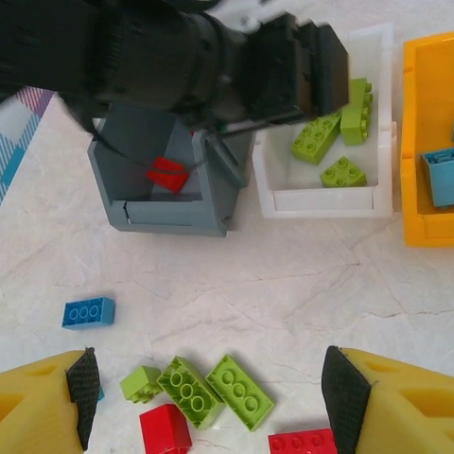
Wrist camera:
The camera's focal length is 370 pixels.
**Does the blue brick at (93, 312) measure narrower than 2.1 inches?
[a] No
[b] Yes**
b

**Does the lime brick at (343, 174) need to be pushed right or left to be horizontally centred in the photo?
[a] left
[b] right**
a

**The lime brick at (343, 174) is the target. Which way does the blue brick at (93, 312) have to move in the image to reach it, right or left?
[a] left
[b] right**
b

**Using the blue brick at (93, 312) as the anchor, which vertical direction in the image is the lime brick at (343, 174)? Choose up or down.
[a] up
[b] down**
a

